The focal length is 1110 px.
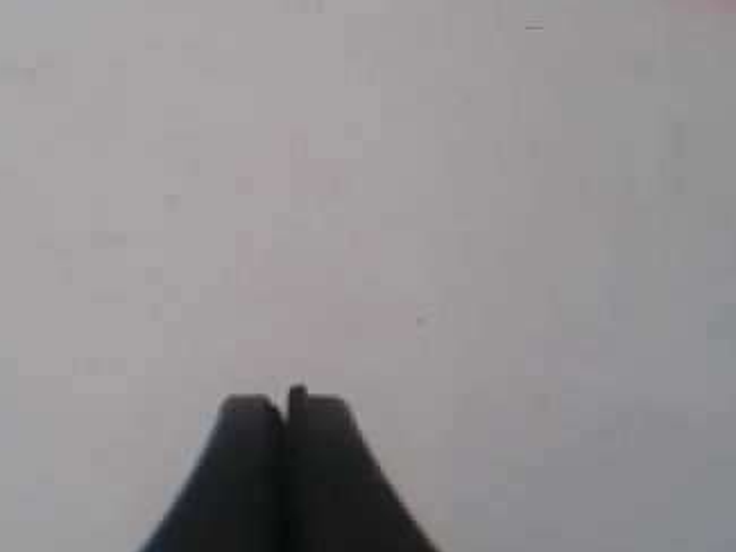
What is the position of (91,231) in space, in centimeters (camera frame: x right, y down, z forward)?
(-6.8, -1.1, 26.9)

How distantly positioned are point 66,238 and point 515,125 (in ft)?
0.40

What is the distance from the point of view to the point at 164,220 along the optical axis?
0.27 metres

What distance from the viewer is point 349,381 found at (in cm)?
24.7

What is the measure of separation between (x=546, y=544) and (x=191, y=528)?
0.497 ft

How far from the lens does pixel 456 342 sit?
10.05 inches

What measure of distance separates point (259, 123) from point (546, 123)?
0.250 feet

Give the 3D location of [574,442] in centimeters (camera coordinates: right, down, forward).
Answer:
(4.2, 3.4, 24.2)

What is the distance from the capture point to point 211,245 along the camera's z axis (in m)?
0.27

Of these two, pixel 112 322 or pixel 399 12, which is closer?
pixel 112 322

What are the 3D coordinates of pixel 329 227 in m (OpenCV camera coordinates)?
(-0.009, -0.012, 0.273)

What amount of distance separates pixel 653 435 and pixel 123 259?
12.5cm

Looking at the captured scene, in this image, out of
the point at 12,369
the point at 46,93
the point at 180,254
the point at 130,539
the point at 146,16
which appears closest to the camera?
the point at 130,539

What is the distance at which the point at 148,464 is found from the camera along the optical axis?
233 mm

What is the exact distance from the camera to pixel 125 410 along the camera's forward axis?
240mm

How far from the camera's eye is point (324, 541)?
0.290ft

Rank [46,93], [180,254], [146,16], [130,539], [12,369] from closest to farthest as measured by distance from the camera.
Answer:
[130,539] < [12,369] < [180,254] < [46,93] < [146,16]

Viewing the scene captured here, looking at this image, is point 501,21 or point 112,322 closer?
point 112,322

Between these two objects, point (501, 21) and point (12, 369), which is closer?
point (12, 369)

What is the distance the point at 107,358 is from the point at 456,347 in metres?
0.08

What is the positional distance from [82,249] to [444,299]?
88 millimetres

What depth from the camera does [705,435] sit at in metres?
0.24

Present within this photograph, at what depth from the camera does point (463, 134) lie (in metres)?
0.29
